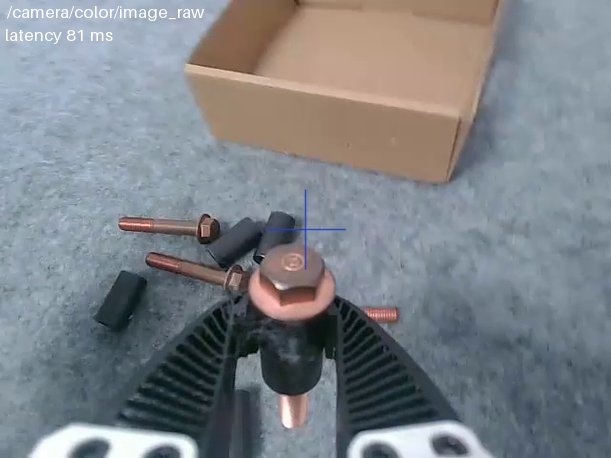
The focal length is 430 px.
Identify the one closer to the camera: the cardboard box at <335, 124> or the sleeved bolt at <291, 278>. the sleeved bolt
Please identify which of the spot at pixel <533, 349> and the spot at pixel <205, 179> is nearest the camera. the spot at pixel <533, 349>
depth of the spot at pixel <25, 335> 283 millimetres
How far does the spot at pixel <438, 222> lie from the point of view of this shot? 282 millimetres
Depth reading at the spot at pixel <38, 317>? 289 millimetres
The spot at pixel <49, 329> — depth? 283 millimetres
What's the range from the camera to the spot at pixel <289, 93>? 270 millimetres
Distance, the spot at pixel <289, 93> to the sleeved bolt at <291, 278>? 185 millimetres
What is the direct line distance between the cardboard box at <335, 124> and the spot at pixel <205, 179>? 111 millimetres
